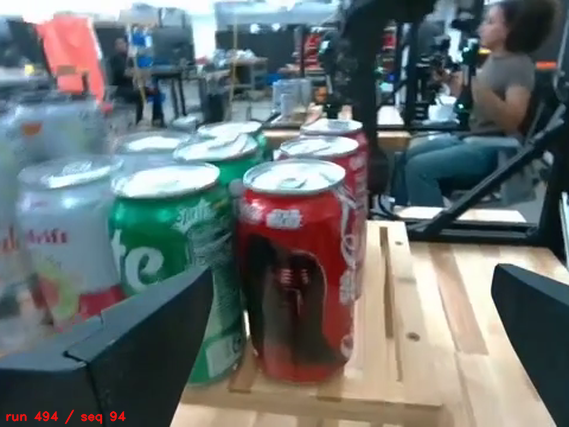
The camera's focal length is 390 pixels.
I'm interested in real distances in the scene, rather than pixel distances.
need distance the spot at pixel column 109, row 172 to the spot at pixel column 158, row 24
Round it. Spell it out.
two hundred thirty-four inches
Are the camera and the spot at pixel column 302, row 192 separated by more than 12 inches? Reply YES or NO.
NO
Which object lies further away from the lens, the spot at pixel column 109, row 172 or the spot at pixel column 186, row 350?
the spot at pixel column 109, row 172
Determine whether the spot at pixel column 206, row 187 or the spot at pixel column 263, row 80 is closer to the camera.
the spot at pixel column 206, row 187
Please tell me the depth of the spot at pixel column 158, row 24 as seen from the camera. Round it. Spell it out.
two hundred eleven inches
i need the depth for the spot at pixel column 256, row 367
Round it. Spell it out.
ten inches
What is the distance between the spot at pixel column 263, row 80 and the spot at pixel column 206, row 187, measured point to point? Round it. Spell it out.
two hundred twenty-three inches
